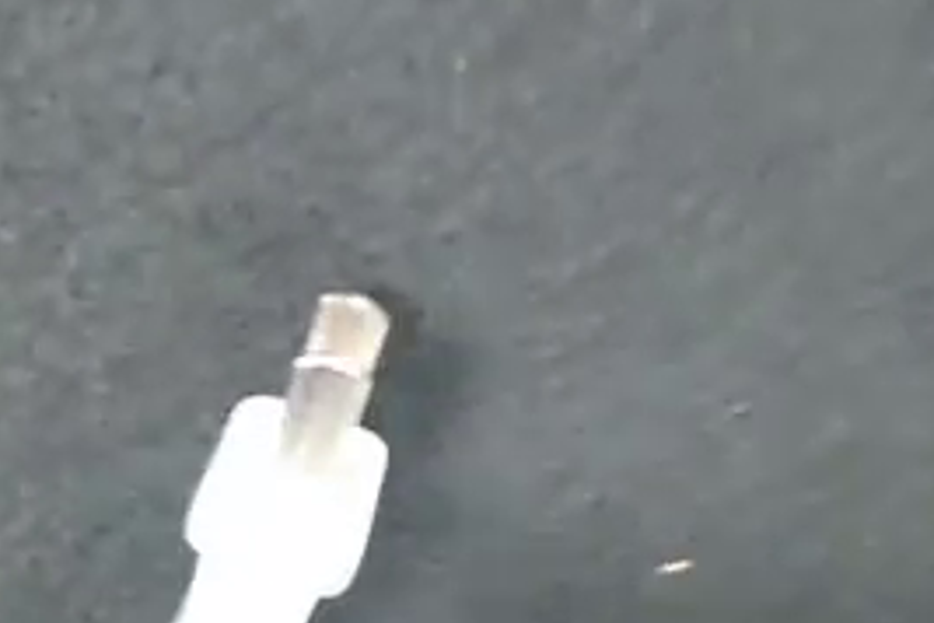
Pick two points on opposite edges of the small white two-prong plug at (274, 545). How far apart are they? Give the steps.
Physical size ≈ 1.7 cm
Endpoints: (185, 516), (355, 572)
Size in pixels = √((355 - 185)² + (572 - 516)²) = 179 px
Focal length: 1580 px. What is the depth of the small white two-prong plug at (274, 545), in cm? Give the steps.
Distance = focal length × physical size / size in pixels = 1580 × 1.7 / 179 = 15.0 cm
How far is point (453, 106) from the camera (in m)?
0.135
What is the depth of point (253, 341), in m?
0.147
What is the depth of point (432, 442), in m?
0.151
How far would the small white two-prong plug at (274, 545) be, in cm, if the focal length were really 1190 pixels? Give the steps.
Distance = focal length × physical size / size in pixels = 1190 × 1.7 / 179 = 11.3 cm
